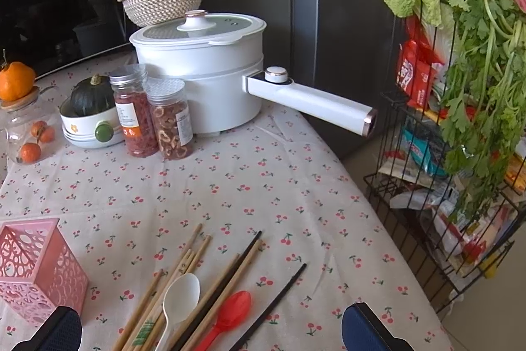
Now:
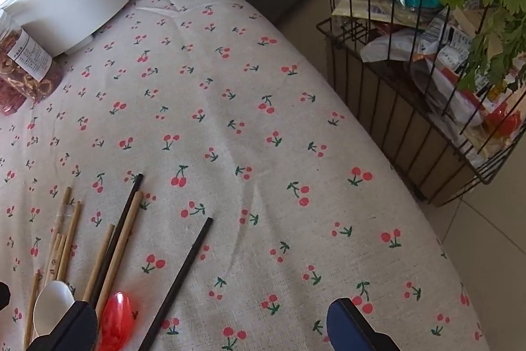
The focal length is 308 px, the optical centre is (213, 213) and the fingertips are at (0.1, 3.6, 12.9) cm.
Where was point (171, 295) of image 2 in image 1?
[276, 301]
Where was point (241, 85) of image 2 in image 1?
[326, 199]
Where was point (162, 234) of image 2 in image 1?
[271, 267]
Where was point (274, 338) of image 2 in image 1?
[338, 331]
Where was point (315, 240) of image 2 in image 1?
[363, 285]
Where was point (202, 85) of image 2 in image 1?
[303, 193]
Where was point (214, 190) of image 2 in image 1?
[308, 251]
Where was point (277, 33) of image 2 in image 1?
[348, 175]
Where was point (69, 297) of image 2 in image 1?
[197, 289]
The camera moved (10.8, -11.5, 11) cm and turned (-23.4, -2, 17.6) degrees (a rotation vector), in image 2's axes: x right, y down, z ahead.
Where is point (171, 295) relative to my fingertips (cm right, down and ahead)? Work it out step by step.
Match in image 1: (276, 301)
Lens distortion: small
Corrected for the turn = (276, 301) rotated by (23.4, 2, -17.6) degrees = (290, 150)
Parallax in y = 150 − 295 = -145 px
Pixels from centre = 150 − 213 = -63 px
Depth = (focal length × move down − pixels from centre × move ahead) / parallax = (308 × (-11.5) − (-63) × 11) / (-145) = (-3542 − (-693)) / (-145) = -2849 / (-145) = 19.6 cm
Right of the camera ≈ -2.8 cm
Down from the camera ≈ 5.4 cm
Offset = (right, down, depth) − fingertips = (-2.8, 5.4, 19.6) − (0.1, 3.6, 12.9) = (-2.9, 1.8, 6.7) cm
Between the fingers? no
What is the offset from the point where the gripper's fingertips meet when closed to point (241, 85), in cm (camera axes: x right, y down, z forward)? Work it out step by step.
Match in image 1: (326, 199)
Lens distortion: too large to triangulate
Depth ≈ 23.8 cm
Right of the camera ≈ 2.3 cm
Down from the camera ≈ -10.5 cm
Offset = (right, down, depth) − fingertips = (2.3, -10.5, 23.8) − (0.1, 3.6, 12.9) = (2.2, -14.1, 10.9) cm
Between the fingers? no
